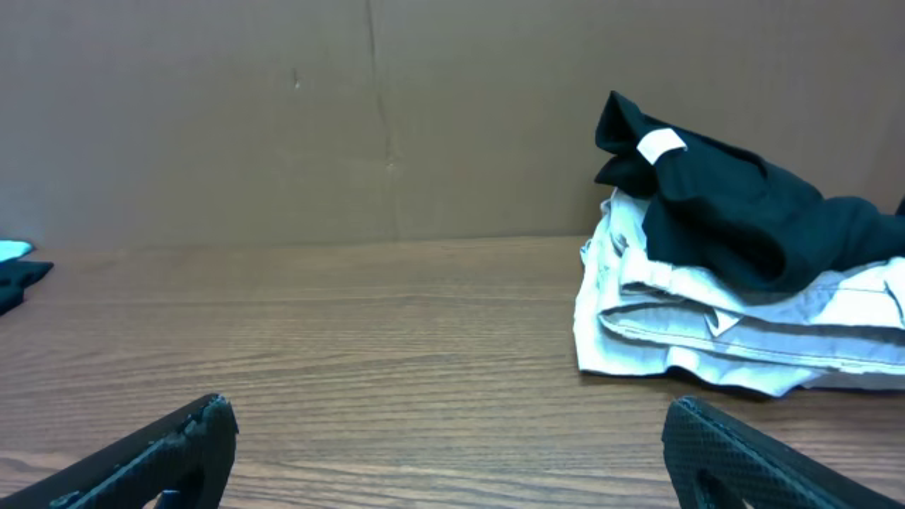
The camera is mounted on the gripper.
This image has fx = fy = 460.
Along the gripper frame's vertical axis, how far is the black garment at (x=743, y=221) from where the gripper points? Go 3.3 centimetres down.
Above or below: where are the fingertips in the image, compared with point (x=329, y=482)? The fingertips appear above point (x=329, y=482) in the image.
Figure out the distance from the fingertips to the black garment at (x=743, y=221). Estimated at 28.3 centimetres.
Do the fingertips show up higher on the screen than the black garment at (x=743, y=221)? No.
